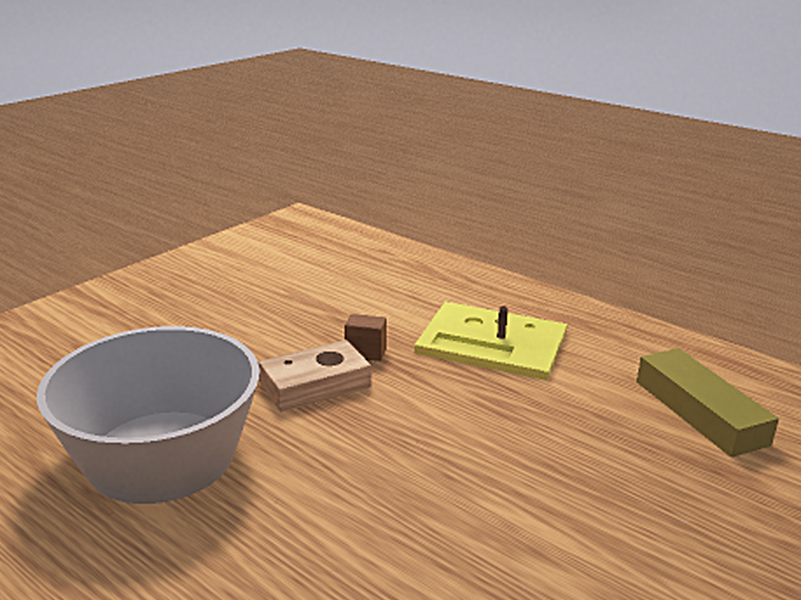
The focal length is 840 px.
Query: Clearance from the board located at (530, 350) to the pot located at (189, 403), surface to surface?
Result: 156 mm
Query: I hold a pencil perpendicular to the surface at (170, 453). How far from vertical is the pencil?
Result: 73°
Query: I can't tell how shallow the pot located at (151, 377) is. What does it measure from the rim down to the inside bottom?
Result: 55 mm
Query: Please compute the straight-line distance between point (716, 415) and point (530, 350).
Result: 148 mm
